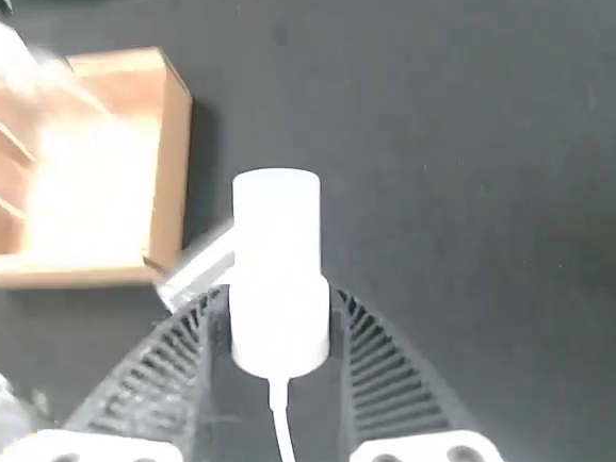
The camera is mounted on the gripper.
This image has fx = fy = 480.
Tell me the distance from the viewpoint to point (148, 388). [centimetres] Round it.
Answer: It's about 10 cm away.
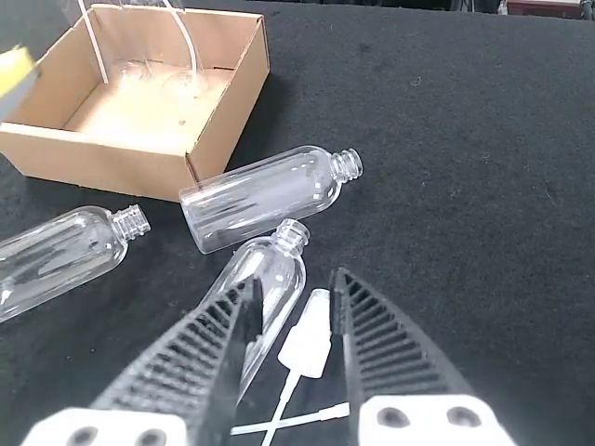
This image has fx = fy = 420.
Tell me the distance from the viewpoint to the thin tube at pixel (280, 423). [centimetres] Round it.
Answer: It's about 20 cm away.
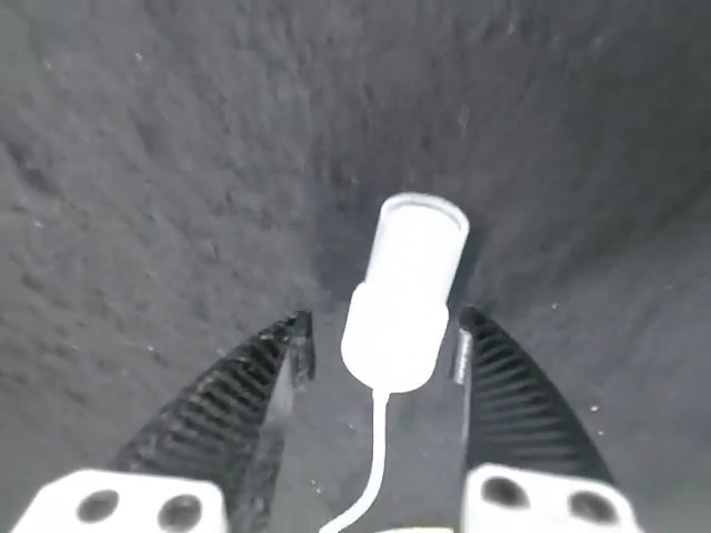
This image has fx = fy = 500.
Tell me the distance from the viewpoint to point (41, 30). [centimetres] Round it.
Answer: It's about 10 cm away.
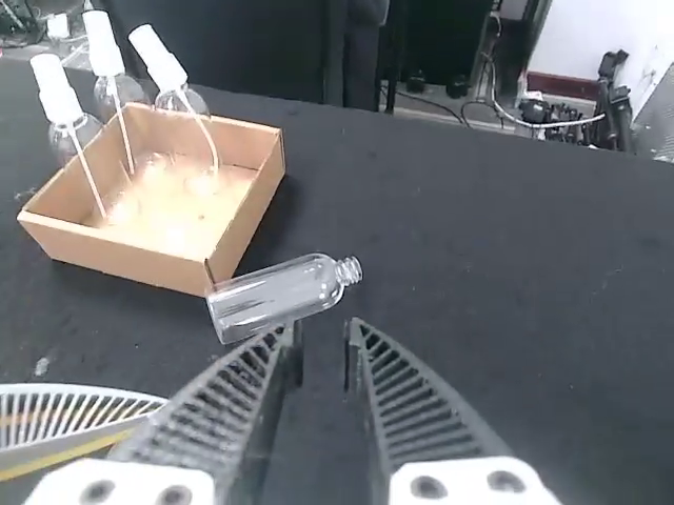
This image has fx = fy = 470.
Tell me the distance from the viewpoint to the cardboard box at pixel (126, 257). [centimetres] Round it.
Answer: It's about 34 cm away.
